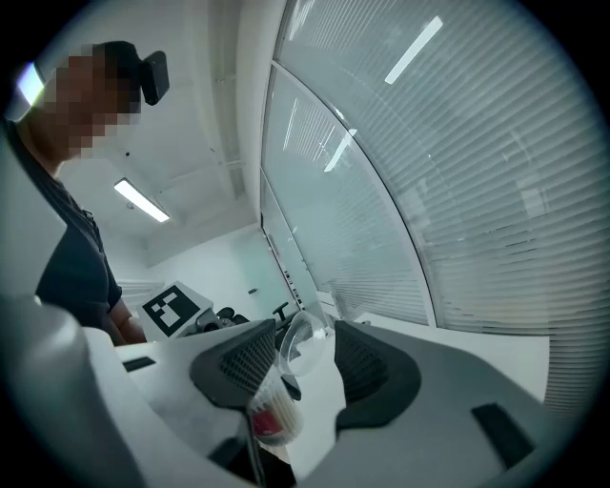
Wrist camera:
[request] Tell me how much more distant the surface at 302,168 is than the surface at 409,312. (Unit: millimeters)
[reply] 326 mm
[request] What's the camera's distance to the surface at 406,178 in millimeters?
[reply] 343 mm
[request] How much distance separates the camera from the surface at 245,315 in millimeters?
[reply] 2682 mm
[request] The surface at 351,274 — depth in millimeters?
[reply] 764 mm
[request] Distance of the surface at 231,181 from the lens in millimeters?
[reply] 2687 mm
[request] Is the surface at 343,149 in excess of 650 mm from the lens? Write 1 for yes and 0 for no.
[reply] 0
